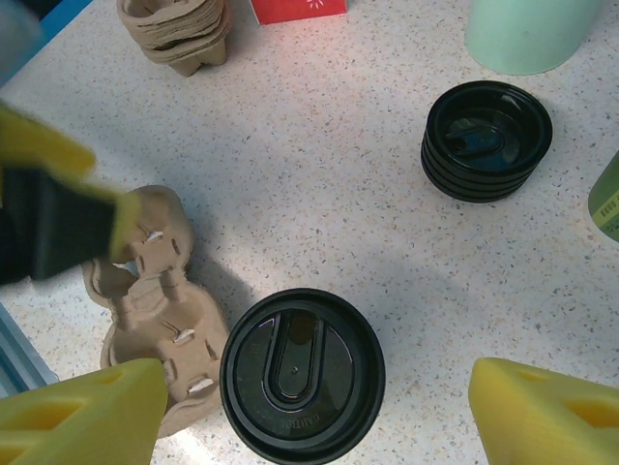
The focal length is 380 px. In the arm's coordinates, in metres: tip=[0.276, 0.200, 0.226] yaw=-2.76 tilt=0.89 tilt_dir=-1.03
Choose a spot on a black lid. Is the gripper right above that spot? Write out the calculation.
Black lid: at (304, 363)
Where the gripper would land: (356, 388)
Offset right in the image ≈ -0.027 m
Offset up in the image ≈ 0.012 m
Image right, in the arm's axes = (cos(yaw), sin(yaw)) = (cos(-2.76), sin(-2.76)) = (-0.928, -0.372)
Image up, in the arm's axes = (-sin(yaw), cos(yaw)) = (0.372, -0.928)
Move = offset right × image right + offset up × image up = -0.027 × (-0.928, -0.372) + 0.012 × (0.372, -0.928) = (0.030, -0.001) m
New position = tip + move = (0.276, 0.200) + (0.030, -0.001) = (0.306, 0.199) m
Length of the move = √(0.030² + (-0.001)²) = 0.030 m
Lined up (within 0.02 m)? 0.030 ≥ 0.02, so no
